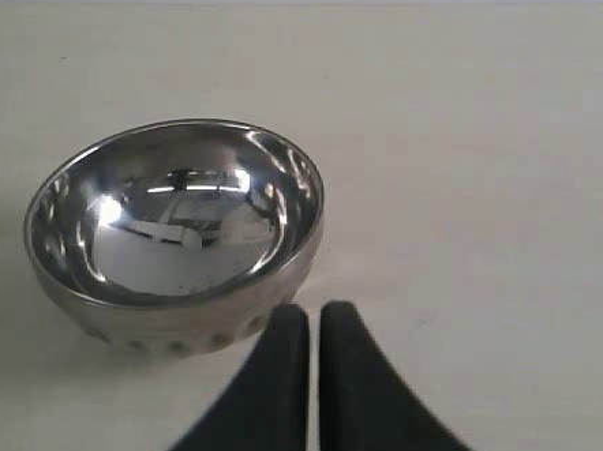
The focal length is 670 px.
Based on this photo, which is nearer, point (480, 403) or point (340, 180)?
point (480, 403)

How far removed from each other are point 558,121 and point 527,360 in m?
0.224

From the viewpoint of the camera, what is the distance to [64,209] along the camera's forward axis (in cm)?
32.6

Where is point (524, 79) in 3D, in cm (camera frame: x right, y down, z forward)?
(17.9, -11.7, 53.0)

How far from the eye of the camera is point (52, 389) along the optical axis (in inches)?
12.65

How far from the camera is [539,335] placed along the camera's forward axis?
0.337m

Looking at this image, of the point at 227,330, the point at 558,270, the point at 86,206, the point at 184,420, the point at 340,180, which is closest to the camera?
the point at 227,330

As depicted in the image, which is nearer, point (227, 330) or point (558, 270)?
point (227, 330)

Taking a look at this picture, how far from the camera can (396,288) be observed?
36.2 cm

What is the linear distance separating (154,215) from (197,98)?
0.191 meters

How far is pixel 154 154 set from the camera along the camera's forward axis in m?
0.364

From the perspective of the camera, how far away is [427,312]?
34.9cm

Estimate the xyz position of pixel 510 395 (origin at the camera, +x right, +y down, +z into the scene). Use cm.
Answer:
(9.5, 7.7, 31.1)

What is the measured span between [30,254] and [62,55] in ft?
1.114

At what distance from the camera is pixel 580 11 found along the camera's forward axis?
629 millimetres

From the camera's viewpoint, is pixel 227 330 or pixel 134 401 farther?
pixel 134 401

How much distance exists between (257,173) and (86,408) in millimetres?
135

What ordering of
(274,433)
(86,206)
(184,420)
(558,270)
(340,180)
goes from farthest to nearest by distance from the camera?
1. (340,180)
2. (558,270)
3. (86,206)
4. (184,420)
5. (274,433)

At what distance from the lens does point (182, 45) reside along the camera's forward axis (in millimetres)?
587

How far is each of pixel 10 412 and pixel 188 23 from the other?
41.2 cm

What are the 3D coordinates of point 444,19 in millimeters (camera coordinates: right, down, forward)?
(135, -194, 620)

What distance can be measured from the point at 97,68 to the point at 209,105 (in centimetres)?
11.7

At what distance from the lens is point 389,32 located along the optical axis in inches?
23.69
